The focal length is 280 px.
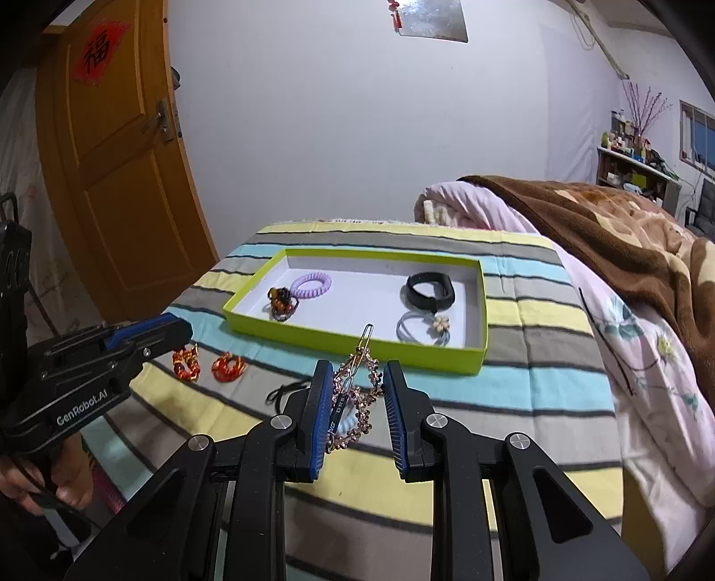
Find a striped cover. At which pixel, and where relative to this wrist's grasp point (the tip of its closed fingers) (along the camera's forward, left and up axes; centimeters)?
(527, 384), offset (7.3, -15.3, -3.9)

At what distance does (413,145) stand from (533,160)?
85.1 cm

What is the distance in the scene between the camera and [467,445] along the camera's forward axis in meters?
0.06

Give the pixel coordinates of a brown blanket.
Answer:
[625, 233]

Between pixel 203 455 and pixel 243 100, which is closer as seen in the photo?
pixel 203 455

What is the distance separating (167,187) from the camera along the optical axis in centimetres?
83.8

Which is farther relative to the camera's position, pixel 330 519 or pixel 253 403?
pixel 253 403

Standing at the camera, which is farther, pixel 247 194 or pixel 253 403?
pixel 247 194

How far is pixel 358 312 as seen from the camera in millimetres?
309

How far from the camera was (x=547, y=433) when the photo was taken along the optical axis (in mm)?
161

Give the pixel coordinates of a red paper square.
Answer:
(98, 51)

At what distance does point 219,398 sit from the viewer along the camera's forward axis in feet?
0.76

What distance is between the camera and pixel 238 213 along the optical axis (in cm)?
129.2

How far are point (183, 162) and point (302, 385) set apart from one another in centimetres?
101.2

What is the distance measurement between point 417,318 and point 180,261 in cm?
115.8

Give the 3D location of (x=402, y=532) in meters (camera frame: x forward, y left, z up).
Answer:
(0.129, -0.030, -0.150)

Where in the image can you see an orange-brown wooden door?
(120, 174)

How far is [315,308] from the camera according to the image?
325 mm

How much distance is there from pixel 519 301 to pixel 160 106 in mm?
1210

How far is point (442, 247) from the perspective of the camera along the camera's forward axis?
16.16 inches

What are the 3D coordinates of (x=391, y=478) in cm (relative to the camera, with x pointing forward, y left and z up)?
(16.3, -2.5, -12.5)
